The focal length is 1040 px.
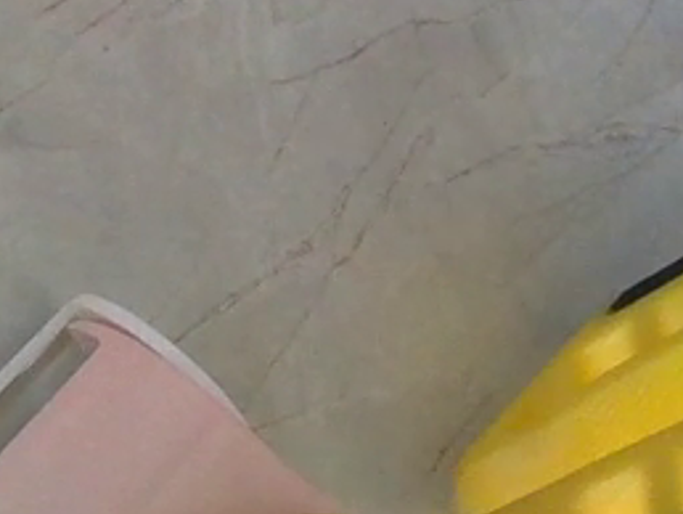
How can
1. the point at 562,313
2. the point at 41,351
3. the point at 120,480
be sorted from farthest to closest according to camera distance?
the point at 562,313 > the point at 41,351 > the point at 120,480

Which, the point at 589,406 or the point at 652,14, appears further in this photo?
the point at 652,14

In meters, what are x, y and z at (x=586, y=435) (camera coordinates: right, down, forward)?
(0.033, 0.024, 0.142)

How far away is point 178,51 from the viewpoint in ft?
0.422

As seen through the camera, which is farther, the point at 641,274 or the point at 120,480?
the point at 641,274

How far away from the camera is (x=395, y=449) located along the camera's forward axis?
152 mm

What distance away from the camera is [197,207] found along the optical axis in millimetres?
131

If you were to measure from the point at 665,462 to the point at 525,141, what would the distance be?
0.215 ft

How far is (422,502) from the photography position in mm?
155

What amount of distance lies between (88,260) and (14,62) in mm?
24

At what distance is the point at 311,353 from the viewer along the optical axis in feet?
0.466

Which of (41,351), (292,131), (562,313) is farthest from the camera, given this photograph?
(562,313)

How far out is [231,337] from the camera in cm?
13.4

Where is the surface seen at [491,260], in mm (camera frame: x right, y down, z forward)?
(23, 0, 162)

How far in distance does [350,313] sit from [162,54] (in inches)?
1.74

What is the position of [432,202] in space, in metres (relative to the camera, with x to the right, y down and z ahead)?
(0.014, -0.008, 0.155)

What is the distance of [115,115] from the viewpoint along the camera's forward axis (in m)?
0.124

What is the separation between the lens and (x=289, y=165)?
139mm

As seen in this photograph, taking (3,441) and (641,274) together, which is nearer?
(3,441)

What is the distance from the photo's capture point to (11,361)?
0.116 metres

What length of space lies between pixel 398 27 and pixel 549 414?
0.194 feet

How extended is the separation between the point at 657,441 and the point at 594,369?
0.101 feet

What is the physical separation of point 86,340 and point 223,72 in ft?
0.136
